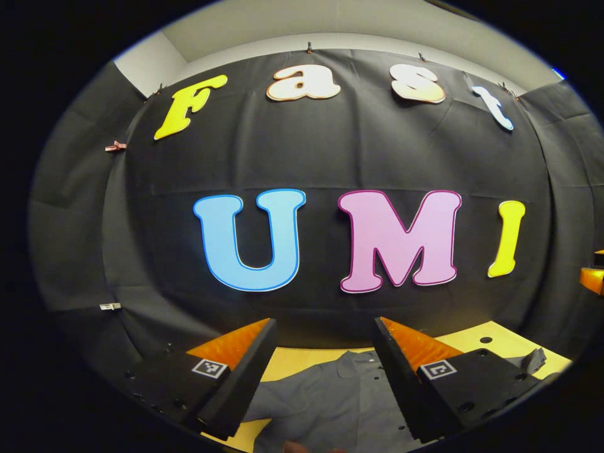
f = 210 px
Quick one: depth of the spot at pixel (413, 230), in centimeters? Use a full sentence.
The distance between the lens and the spot at pixel (413, 230) is 45.2 cm.
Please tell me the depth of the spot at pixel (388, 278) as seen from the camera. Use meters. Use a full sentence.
The spot at pixel (388, 278) lies at roughly 0.487 m from the camera.
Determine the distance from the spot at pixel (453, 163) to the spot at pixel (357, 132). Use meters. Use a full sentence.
The actual distance between the spot at pixel (453, 163) and the spot at pixel (357, 132) is close to 0.289 m.
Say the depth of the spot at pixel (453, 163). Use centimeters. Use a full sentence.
From the lens, the spot at pixel (453, 163) is about 41.9 cm away.
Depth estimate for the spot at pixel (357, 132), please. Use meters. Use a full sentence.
The camera sees the spot at pixel (357, 132) at a depth of 0.471 m.
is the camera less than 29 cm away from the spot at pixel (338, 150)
No
